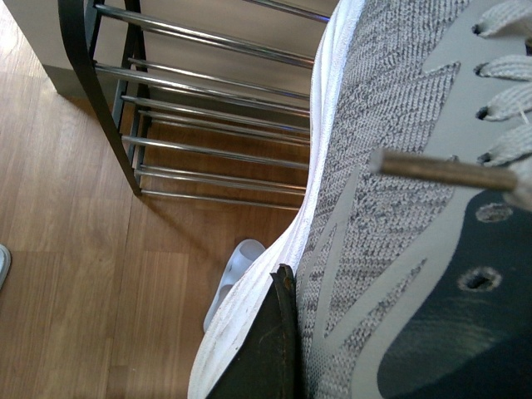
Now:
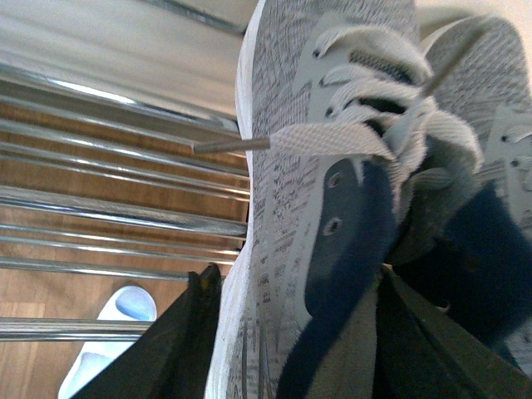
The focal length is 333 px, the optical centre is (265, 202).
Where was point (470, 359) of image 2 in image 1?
on the gripper
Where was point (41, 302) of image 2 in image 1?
[186, 253]
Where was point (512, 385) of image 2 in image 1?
on the gripper
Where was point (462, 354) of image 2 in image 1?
on the gripper
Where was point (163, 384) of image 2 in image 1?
on the gripper
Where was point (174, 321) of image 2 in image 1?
on the gripper
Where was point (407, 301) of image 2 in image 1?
on the gripper
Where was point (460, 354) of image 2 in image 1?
on the gripper
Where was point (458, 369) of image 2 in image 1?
on the gripper
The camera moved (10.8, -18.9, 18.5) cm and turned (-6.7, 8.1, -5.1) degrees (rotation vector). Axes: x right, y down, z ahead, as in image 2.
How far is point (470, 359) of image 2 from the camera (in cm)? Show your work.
Same point in image 1: it moves with the camera, so can't triangulate
Depth ≈ 6.2 cm
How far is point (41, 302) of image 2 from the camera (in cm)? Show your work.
Same point in image 1: (186, 253)
Lens distortion: small
Corrected for the turn = (186, 253) rotated by (6.7, -8.1, 5.1) degrees = (133, 205)
Disparity in y = 205 − 302 = -97 px
Pixels from centre = 205 − 202 = 3 px
Depth = (focal length × move down − pixels from centre × move ahead) ÷ disparity = (333 × (-18.9) − 3 × 18.5) ÷ (-97) = (-6293.7 − 55.5) ÷ (-97) = -6349.2 ÷ (-97) = 65.5 cm
